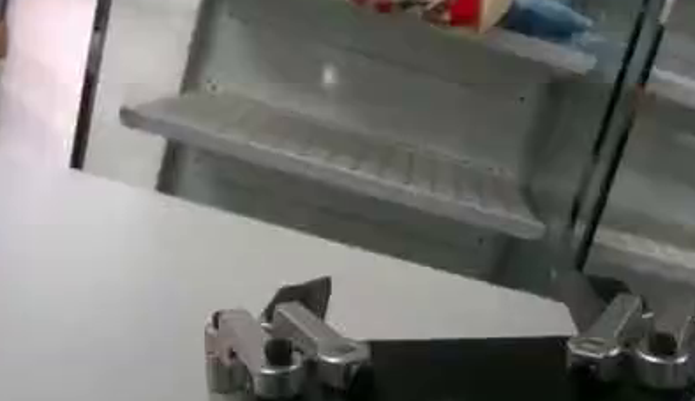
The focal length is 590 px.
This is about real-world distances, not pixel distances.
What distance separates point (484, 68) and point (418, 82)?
6.79 inches

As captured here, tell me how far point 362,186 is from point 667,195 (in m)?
0.781

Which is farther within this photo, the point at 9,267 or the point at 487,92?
the point at 487,92

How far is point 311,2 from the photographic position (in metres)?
1.482

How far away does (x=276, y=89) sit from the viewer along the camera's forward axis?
5.113ft

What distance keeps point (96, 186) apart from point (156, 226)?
108 mm

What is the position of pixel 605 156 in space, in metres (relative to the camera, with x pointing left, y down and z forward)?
(-0.480, -0.081, 1.027)

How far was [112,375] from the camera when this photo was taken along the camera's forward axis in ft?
1.244

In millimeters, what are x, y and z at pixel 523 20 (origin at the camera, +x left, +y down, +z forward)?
(-351, -360, 1114)

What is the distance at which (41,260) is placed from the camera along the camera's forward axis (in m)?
0.488

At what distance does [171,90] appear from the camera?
147.1cm

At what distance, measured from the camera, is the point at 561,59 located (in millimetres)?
1112

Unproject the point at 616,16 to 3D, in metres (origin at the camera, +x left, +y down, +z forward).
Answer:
(-0.525, -0.358, 1.060)

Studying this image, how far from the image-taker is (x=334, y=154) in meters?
1.314

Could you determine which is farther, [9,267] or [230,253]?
[230,253]

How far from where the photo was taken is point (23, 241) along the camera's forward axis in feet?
1.668

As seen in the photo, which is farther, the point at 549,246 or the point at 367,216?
the point at 367,216

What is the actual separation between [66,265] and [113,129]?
84.5 cm

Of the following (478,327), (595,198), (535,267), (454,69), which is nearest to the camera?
(478,327)

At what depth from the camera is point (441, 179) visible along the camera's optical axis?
4.413ft

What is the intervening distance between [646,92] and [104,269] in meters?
0.929

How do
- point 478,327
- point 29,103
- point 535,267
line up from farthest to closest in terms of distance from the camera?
point 29,103 → point 535,267 → point 478,327

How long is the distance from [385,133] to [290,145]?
34.6 cm
